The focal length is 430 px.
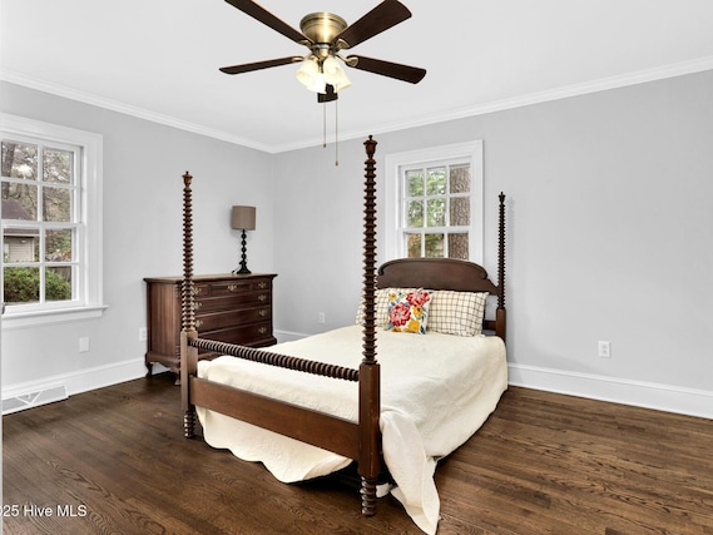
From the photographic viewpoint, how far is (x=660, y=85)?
310 centimetres

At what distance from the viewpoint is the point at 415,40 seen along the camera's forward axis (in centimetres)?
271

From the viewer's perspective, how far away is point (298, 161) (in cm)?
522

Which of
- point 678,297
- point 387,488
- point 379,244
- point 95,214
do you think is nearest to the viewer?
point 387,488

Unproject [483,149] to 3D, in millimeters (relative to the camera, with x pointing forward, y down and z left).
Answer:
(3893, -1088, -1173)

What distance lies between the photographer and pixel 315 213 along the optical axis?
16.6 feet

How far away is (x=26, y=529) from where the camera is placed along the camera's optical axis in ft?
6.29

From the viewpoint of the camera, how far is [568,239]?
11.4 feet

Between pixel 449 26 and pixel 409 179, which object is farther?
pixel 409 179

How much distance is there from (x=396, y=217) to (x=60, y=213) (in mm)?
3017

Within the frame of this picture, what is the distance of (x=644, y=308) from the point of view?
318 centimetres

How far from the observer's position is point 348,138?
189 inches

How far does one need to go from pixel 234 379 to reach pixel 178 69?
7.51 feet

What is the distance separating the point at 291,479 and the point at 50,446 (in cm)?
160

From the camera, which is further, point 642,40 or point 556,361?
point 556,361

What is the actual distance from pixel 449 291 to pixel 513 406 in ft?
3.77

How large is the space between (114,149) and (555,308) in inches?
163

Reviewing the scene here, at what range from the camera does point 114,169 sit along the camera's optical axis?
3.95 metres

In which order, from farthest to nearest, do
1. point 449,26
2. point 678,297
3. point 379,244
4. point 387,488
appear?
point 379,244 → point 678,297 → point 449,26 → point 387,488

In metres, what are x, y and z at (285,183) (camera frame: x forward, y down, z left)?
(5.36, -1.05, 0.89)

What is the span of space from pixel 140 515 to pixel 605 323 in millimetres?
3343

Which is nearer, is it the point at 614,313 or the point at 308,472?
the point at 308,472

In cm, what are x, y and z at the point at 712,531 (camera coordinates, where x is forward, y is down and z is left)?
(176, 113, -152)
